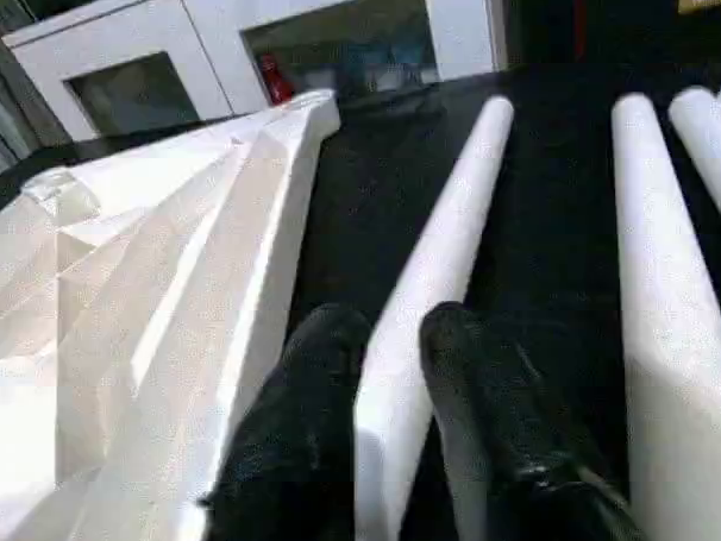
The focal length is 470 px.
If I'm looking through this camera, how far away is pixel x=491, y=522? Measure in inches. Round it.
3 in
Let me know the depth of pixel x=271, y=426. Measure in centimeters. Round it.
7 cm
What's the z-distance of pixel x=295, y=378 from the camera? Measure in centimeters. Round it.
8 cm
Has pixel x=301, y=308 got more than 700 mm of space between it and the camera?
nope
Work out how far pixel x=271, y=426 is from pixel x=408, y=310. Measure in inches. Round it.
6 in
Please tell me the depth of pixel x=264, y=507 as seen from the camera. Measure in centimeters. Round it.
6 cm
